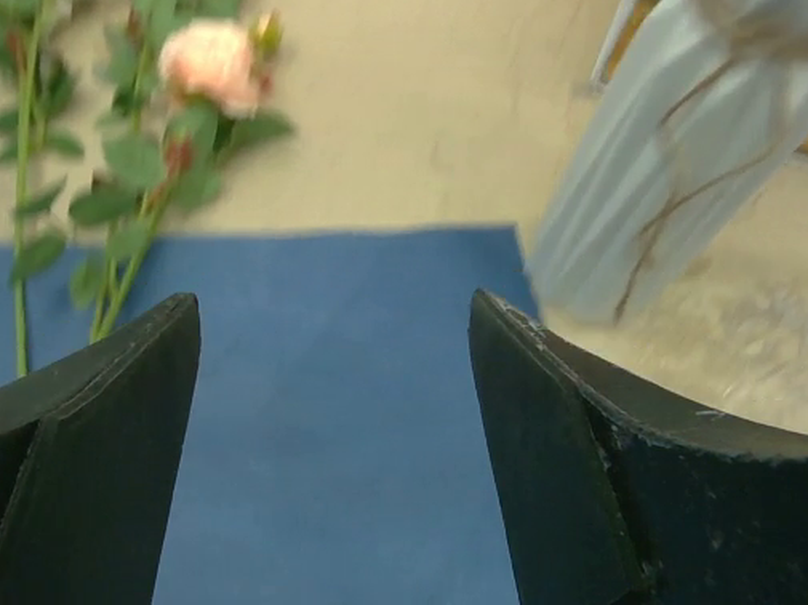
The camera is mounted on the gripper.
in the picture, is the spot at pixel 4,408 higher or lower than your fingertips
lower

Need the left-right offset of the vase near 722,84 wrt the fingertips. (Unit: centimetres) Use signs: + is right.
+14.1

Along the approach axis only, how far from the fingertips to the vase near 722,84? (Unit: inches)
4.1

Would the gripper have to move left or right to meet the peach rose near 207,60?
left

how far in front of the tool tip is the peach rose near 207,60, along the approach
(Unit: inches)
10.6

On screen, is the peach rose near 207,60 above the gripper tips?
yes

